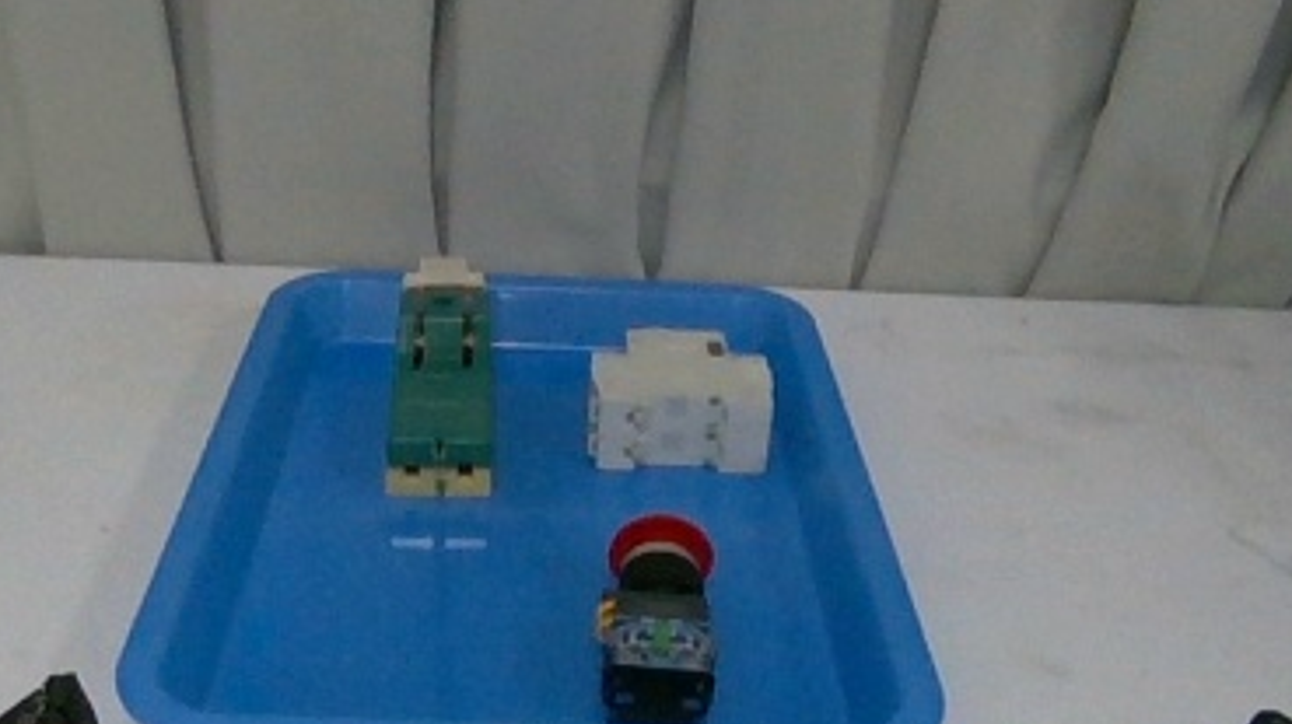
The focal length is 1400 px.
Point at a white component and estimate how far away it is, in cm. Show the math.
Position in the image: (681, 403)
Opposite edges: (589, 397), (771, 402)
Size in the image = sqrt((771 - 589)**2 + (402 - 397)**2) = 182 px
Physical size ~ 7.7 cm
Depth = focal length * physical size / size in the image = 1400 * 7.7 / 182 = 59.2 cm
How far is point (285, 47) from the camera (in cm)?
67.8
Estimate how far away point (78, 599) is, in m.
0.522
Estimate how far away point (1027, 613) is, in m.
0.534
